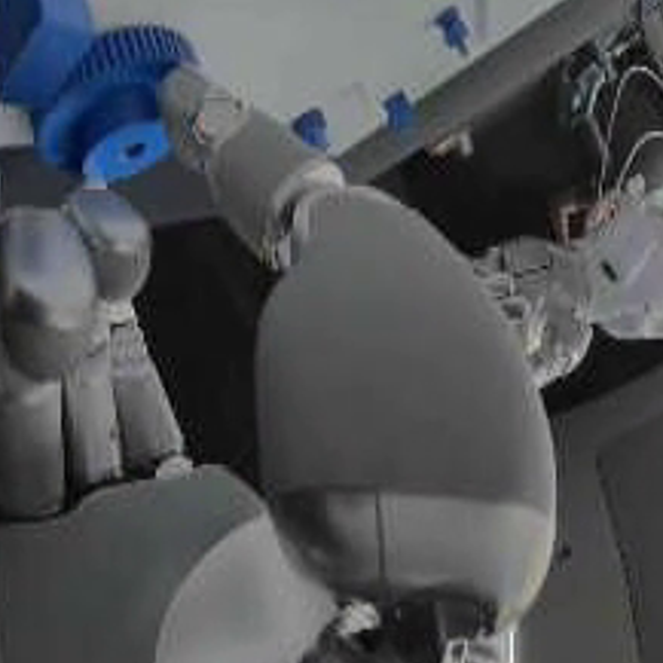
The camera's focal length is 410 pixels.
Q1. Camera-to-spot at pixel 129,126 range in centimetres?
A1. 9.8

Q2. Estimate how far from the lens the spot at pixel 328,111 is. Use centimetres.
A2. 26.0

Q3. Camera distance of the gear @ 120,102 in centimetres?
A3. 9.6

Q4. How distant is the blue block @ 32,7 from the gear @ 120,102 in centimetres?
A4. 5.3

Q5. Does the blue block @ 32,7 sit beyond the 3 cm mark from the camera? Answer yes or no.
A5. Yes

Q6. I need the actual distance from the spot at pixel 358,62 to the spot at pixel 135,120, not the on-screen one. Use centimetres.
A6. 14.9

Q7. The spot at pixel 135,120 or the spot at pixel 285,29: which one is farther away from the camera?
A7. spot at pixel 285,29

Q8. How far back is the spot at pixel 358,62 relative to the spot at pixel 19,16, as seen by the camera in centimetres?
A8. 16.3

